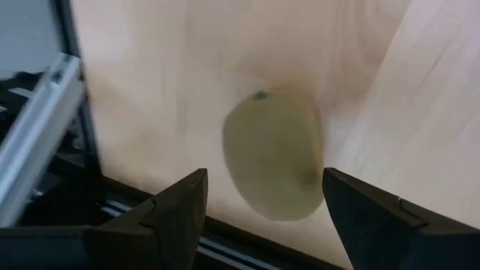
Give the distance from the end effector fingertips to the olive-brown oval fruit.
0.6 inches
